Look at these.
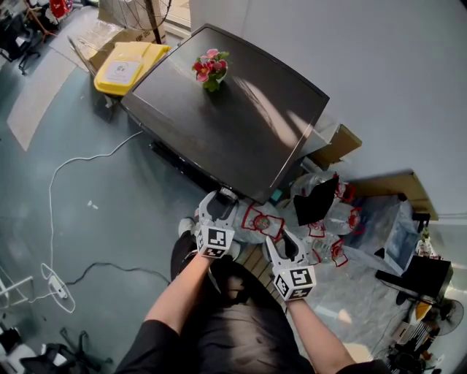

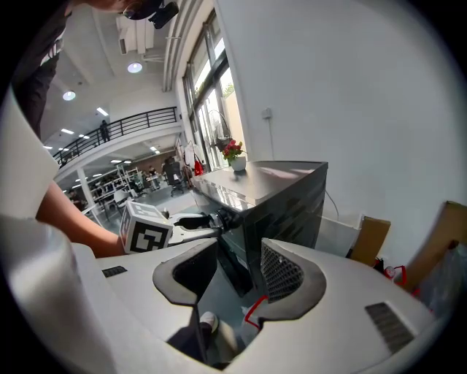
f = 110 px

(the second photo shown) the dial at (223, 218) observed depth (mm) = 260
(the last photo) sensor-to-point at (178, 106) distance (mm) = 3671
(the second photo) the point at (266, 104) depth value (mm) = 848
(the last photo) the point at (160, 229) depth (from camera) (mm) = 142
